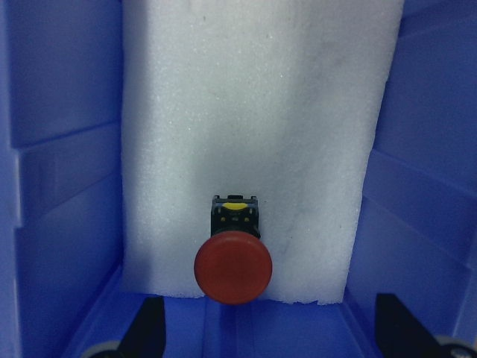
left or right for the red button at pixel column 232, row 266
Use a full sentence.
The red button at pixel column 232, row 266 is positioned to the gripper's left.
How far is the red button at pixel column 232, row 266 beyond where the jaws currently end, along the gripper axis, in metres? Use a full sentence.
Depth-wise, along the approach, the red button at pixel column 232, row 266 lies in front of the fingers by 0.006 m.
